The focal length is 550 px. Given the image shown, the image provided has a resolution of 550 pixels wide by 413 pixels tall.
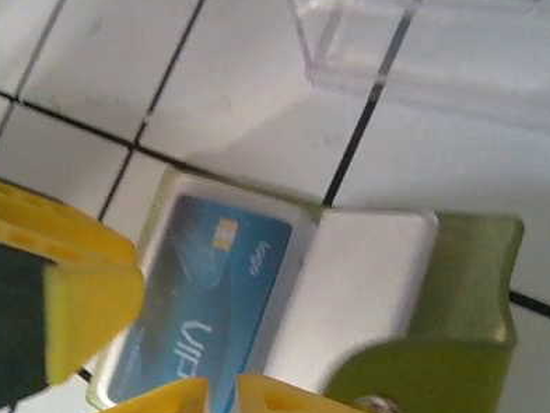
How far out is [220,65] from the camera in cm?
24.4

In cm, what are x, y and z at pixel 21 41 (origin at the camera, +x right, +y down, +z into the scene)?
(-14.9, -9.8, 31.0)

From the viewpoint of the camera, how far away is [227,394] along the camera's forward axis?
18.9cm

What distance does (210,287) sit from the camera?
0.203 m

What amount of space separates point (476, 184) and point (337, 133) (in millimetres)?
52

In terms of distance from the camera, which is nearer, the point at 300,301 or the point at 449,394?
the point at 449,394

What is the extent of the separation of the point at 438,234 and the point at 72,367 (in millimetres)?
115

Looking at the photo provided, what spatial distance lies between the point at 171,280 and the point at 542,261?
125mm

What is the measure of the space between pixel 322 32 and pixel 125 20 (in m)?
0.112

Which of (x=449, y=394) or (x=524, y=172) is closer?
(x=449, y=394)

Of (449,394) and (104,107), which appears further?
(104,107)

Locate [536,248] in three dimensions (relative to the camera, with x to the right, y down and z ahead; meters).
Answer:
(0.078, 0.013, 0.176)

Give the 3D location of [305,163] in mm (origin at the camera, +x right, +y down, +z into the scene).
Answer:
(11, -17, 215)

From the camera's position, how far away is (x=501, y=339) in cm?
16.8

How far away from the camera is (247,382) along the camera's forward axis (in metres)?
0.085

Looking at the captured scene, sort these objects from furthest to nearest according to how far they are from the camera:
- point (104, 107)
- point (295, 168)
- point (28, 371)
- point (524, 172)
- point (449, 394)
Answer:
point (104, 107) → point (295, 168) → point (524, 172) → point (449, 394) → point (28, 371)

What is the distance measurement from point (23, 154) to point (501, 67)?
23.0cm

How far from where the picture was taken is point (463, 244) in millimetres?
178

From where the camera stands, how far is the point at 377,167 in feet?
0.667

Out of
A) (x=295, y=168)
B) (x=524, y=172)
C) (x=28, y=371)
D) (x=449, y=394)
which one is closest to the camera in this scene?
(x=28, y=371)

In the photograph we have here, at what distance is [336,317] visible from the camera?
178 mm

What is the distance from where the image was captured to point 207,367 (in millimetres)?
195

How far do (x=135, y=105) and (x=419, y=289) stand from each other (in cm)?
15.9
